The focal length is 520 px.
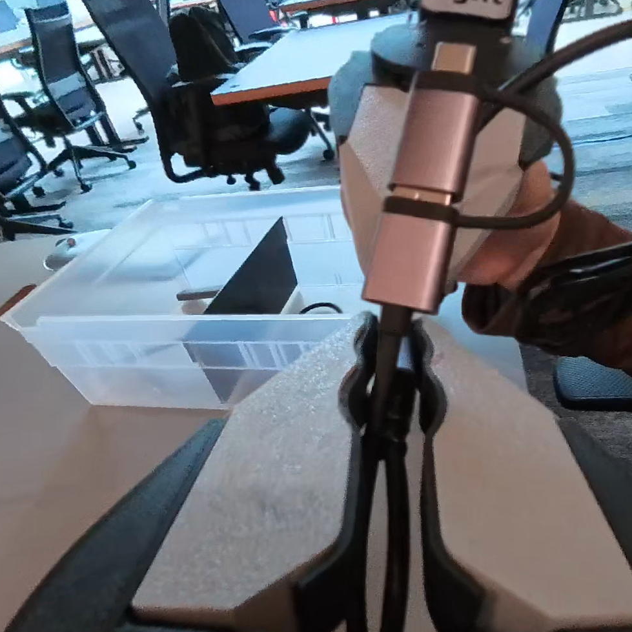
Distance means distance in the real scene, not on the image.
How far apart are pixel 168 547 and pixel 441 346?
2.65 inches

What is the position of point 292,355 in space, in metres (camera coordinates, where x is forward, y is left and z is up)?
(0.366, 0.013, -0.031)

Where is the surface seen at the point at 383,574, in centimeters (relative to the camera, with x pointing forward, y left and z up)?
(28.6, -4.1, -15.2)

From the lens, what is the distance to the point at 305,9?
265.5cm

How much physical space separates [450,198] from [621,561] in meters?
0.078

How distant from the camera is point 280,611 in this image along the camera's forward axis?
0.064m

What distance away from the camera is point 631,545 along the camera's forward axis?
0.063 meters

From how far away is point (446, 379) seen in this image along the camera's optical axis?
0.331ft

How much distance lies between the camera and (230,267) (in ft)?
1.948

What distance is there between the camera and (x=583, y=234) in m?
0.317

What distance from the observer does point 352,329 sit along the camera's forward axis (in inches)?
4.80

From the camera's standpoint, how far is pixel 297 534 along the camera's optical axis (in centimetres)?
7.2

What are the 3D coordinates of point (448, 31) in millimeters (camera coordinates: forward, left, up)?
(235, -60, 122)

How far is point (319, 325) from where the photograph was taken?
33.5cm
